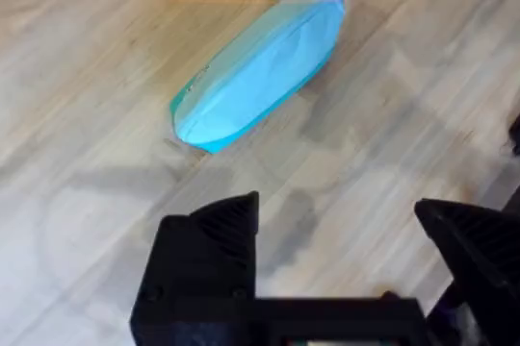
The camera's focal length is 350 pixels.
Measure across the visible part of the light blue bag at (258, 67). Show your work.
Real size: about 8.8 cm
Endpoints: (234, 39), (285, 99)
Size in pixels = sqrt((285 - 234)^2 + (99 - 39)^2) = 79 px
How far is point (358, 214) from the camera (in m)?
0.451
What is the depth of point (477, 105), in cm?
51.5
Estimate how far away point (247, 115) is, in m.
0.371
